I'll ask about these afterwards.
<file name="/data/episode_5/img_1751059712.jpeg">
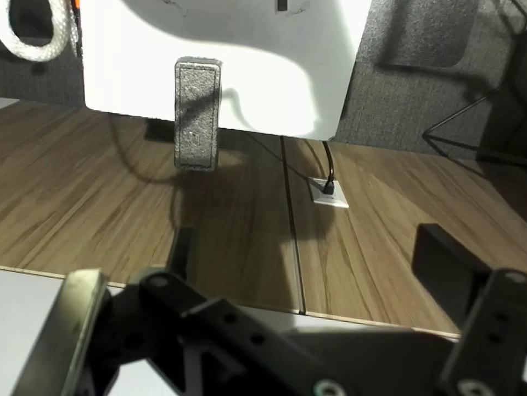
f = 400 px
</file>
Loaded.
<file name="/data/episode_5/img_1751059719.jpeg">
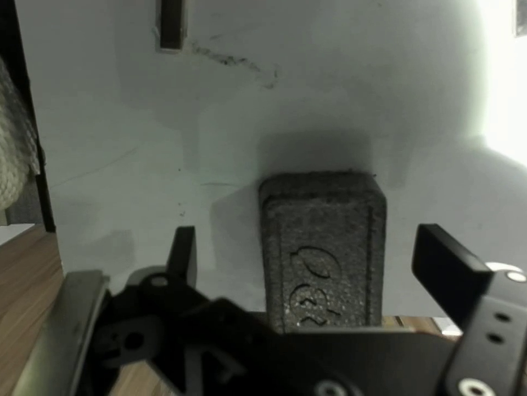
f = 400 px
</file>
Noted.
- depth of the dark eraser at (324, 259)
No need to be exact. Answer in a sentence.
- I'd estimate 157 millimeters.
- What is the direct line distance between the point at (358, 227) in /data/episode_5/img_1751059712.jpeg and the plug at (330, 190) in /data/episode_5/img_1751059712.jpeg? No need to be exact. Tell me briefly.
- approx 150 millimeters
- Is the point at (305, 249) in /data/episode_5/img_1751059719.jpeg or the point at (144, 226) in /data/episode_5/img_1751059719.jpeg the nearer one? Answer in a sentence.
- That's the point at (305, 249) in /data/episode_5/img_1751059719.jpeg.
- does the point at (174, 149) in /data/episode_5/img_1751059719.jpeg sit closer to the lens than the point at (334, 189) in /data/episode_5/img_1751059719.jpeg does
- No.
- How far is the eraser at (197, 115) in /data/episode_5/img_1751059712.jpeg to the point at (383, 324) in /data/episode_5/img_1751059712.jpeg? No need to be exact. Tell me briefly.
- Best guess: 404 millimeters.
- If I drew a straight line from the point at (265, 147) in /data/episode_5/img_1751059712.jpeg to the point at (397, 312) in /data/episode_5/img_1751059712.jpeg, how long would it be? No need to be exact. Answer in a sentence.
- It's about 708 millimeters.
